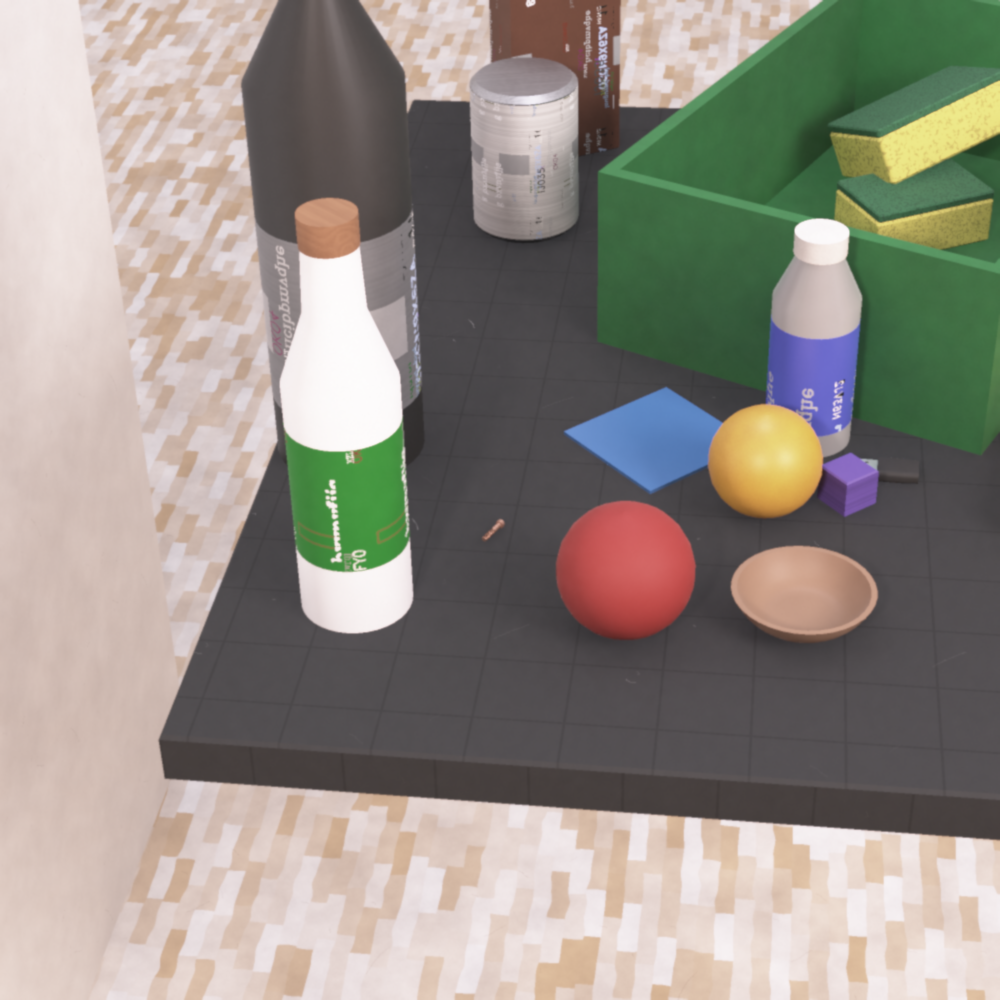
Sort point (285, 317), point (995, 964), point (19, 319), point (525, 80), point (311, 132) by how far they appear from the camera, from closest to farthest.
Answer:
1. point (311, 132)
2. point (285, 317)
3. point (525, 80)
4. point (19, 319)
5. point (995, 964)

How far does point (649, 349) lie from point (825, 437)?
5.97 inches

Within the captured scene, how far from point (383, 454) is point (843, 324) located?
0.294 m

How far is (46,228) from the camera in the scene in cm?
159.6

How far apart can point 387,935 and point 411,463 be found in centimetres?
77.2

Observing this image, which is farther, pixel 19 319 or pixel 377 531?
pixel 19 319

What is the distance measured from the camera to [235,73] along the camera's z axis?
3.466 meters

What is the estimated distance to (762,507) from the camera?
3.705ft

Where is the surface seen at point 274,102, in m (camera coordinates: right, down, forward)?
(-0.117, -0.207, 1.068)

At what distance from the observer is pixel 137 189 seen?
311.5 centimetres

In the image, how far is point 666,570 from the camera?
1031 mm

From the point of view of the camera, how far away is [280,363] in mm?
1168

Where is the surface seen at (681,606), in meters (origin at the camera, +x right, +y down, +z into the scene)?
(0.093, 0.054, 1.048)

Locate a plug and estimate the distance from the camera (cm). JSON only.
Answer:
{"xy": [895, 469], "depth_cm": 118.1}

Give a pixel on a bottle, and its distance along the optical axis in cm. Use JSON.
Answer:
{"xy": [344, 436], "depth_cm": 101.1}

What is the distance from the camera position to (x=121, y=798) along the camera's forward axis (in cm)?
187.6

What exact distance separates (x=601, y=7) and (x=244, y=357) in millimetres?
1294

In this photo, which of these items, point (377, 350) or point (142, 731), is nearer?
point (377, 350)

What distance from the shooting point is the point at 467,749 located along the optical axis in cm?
100.5
